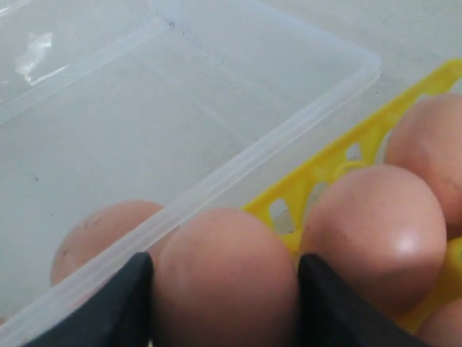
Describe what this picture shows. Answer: A dark gripper is at a brown egg beside a clear plastic container, with more brown eggs and a yellow tray nearby.
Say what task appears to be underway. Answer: Moving eggs with a gripper
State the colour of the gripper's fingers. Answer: The gripper's fingers are black.
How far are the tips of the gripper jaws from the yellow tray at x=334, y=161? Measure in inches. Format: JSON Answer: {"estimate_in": 3.4}
